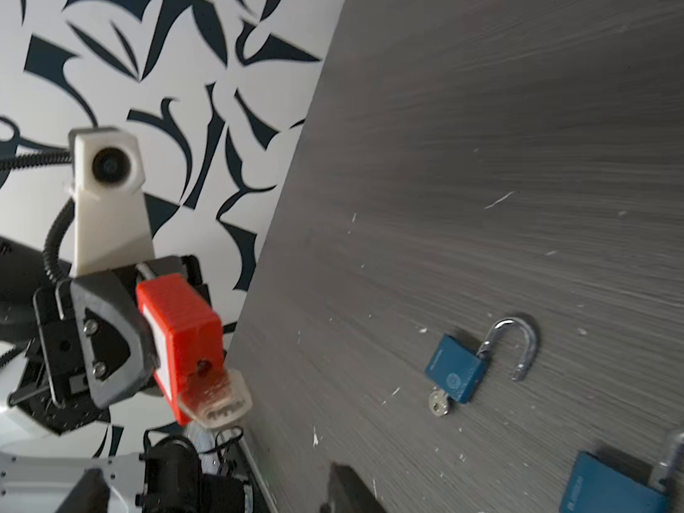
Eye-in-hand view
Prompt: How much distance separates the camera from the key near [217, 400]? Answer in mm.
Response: 143

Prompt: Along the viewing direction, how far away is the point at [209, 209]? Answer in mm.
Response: 748

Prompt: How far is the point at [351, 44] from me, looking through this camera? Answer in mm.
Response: 666

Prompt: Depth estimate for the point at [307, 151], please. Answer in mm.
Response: 697

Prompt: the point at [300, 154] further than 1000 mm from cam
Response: No

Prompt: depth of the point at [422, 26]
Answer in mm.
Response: 531

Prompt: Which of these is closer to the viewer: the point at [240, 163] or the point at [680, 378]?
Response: point at [680, 378]

